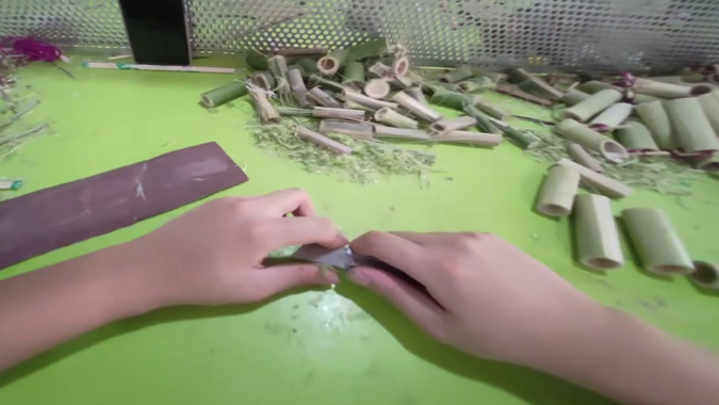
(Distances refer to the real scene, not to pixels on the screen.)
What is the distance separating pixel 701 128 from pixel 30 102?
73.5 cm

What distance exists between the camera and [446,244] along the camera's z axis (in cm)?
24.4

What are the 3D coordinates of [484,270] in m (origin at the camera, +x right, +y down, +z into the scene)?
(0.063, 0.046, 0.232)

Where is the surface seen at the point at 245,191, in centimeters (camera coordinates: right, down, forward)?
(-10.3, -1.1, 29.4)

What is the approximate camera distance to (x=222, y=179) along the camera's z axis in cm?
29.4

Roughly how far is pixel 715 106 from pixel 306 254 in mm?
509

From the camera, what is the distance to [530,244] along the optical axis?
0.35 meters

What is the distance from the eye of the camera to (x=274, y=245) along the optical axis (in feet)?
0.70

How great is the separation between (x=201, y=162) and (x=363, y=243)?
0.583 ft

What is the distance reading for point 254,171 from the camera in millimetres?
312

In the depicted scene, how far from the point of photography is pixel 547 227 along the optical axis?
0.37m

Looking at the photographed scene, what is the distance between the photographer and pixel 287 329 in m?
0.24

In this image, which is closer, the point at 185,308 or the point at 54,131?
the point at 185,308

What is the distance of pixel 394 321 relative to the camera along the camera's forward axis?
0.846 feet

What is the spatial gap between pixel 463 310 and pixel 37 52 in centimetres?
56.2

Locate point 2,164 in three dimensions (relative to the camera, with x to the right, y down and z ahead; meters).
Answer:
(-0.321, -0.037, 0.237)

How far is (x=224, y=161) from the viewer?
308mm

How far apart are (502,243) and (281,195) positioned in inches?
5.73

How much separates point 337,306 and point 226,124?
0.820 feet
